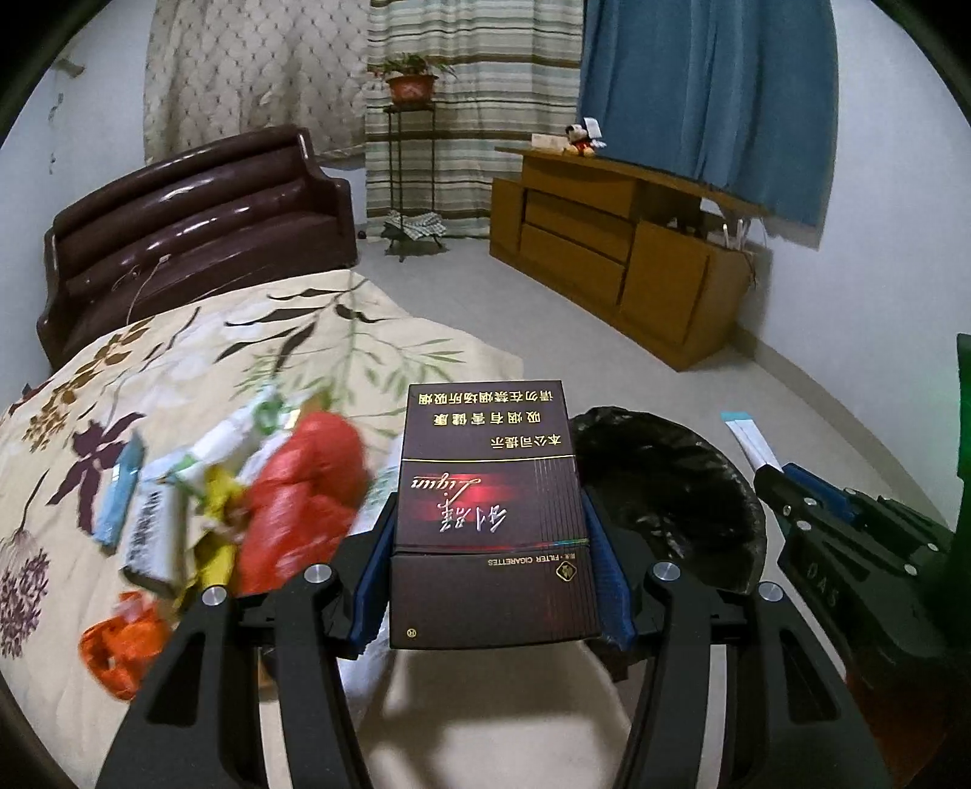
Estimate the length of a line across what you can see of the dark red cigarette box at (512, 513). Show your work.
Physical size ≈ 5.2 cm
Opposite edges: (398, 518), (582, 511)
Size in pixels = sqrt((582 - 398)^2 + (518 - 511)^2) = 184 px
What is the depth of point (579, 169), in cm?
125.7
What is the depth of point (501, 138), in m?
1.873
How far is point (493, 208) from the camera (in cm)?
189.0
